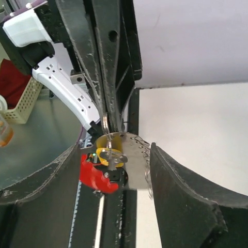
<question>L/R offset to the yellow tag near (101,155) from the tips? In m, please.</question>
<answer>Just about 0.011 m to the left.</answer>
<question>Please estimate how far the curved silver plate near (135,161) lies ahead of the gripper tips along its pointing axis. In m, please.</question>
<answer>0.011 m or so.</answer>
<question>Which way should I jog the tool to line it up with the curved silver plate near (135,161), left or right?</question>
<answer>Right, no doubt.</answer>
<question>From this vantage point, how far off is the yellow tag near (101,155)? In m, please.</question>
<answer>Roughly 0.181 m from the viewpoint.</answer>
